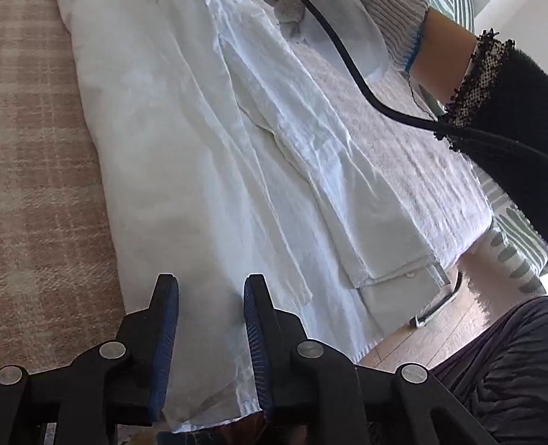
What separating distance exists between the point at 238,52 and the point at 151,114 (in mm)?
142

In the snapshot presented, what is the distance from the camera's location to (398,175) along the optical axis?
1.283 ft

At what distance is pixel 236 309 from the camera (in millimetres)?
137

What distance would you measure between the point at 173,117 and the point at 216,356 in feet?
0.426

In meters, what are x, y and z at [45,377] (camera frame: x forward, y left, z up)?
(0.064, 0.053, -0.040)

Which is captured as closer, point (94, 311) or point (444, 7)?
point (94, 311)

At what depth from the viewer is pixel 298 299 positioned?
0.585 ft

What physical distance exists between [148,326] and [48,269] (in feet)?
0.220

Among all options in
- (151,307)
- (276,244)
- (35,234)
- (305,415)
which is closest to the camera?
(305,415)

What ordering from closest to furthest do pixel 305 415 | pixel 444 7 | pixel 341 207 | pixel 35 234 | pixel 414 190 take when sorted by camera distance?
pixel 305 415 → pixel 35 234 → pixel 341 207 → pixel 414 190 → pixel 444 7

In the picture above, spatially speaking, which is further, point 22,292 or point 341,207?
point 341,207

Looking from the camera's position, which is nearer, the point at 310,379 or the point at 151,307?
the point at 310,379

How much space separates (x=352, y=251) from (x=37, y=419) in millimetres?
198

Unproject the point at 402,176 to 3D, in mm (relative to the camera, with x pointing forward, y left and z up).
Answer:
(396, -157, 52)

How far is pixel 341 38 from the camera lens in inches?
8.24

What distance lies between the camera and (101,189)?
154 mm

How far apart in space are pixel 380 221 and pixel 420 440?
0.214m

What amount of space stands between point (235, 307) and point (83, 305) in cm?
6.3

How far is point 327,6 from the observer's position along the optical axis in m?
0.202

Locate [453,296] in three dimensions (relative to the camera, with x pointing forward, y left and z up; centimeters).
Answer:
(116.6, -68.8, -28.5)

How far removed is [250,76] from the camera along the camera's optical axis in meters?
0.262

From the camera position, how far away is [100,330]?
123 mm

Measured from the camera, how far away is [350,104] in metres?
0.409
